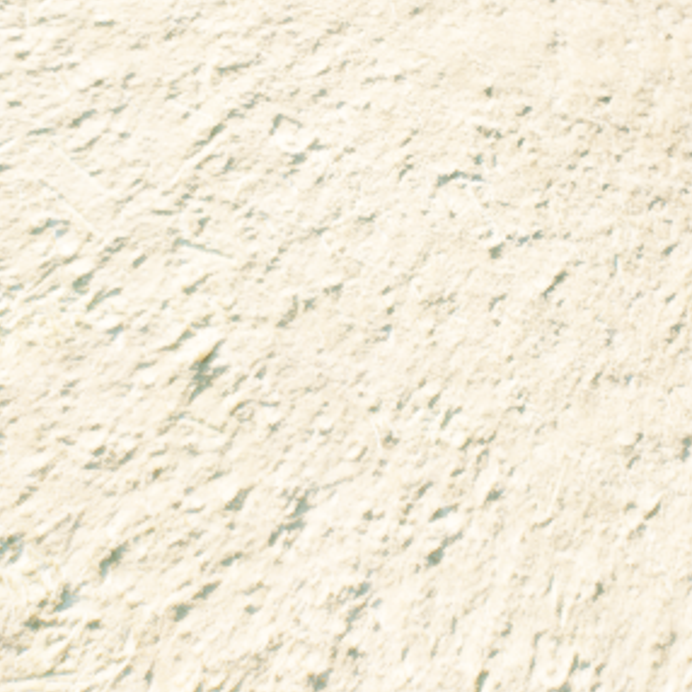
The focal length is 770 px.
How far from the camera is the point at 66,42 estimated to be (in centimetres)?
249

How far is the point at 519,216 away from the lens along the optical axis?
2813mm

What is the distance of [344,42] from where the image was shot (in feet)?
9.18

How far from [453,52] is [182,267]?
1390 millimetres

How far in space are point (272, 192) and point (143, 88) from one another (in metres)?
0.51

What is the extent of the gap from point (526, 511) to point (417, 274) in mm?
834

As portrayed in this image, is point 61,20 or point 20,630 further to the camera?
point 61,20

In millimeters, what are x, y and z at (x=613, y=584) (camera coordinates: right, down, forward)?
(863, 746, 2517)

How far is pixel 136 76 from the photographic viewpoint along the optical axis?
2.52 meters

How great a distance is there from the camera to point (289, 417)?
2374 millimetres

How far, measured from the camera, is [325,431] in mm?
2391

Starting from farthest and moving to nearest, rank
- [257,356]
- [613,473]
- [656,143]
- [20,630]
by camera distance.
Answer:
[656,143]
[613,473]
[257,356]
[20,630]

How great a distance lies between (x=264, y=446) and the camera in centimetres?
233

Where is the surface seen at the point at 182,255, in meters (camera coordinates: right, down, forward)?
(-0.46, -0.29, 2.41)

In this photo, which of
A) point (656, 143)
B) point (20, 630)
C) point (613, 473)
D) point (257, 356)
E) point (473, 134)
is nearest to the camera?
point (20, 630)

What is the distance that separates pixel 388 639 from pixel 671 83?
2636 millimetres

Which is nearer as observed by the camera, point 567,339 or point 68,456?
point 68,456

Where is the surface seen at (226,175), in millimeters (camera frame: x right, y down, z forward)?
(-362, -552, 2520)

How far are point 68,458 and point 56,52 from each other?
1.21m

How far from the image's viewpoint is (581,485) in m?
2.58

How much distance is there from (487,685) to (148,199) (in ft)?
5.56

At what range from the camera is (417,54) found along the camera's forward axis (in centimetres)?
289

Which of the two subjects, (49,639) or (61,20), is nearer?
(49,639)
